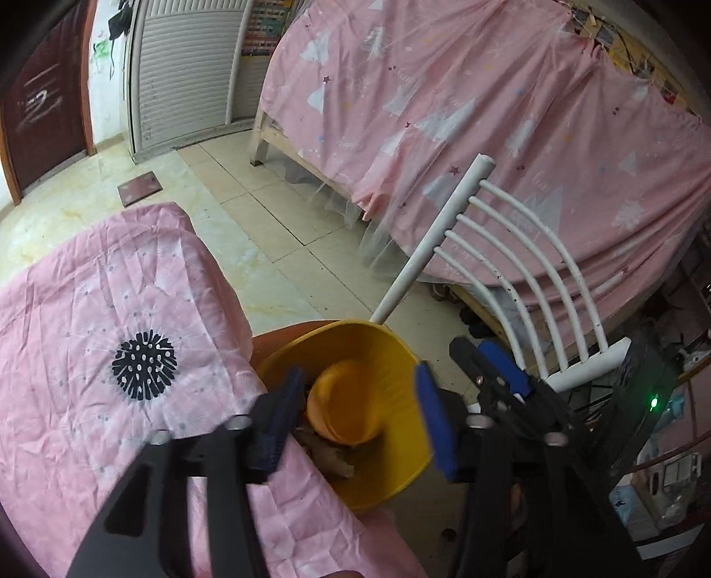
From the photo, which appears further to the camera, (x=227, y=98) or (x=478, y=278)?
(x=227, y=98)

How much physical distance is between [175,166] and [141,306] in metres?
1.748

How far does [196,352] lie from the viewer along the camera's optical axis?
157mm

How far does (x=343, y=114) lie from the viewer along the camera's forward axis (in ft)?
3.293

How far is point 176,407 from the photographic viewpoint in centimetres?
13.5

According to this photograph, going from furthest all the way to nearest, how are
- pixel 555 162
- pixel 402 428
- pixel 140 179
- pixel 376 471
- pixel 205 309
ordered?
pixel 140 179, pixel 555 162, pixel 402 428, pixel 376 471, pixel 205 309

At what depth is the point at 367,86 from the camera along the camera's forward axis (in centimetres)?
89.7

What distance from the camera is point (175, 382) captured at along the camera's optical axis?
143mm

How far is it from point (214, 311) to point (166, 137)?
1971 mm

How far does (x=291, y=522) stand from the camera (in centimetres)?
12.0

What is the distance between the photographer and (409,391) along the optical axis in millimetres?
373

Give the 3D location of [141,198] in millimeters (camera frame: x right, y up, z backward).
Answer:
(-1203, 585, -1085)

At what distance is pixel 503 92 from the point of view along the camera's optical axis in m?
0.626

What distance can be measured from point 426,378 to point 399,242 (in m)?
1.059

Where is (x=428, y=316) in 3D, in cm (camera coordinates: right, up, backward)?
(33.9, -6.4, -127.2)

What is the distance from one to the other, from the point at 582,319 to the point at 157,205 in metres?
1.228

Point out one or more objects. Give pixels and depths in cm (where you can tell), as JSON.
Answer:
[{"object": "yellow bin", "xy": [391, 356], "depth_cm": 37.1}, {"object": "pink-covered table", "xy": [111, 356]}, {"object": "dark mat", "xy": [140, 188], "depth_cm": 111.8}, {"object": "orange cup", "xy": [342, 405]}]

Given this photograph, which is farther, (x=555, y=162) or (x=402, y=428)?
(x=555, y=162)
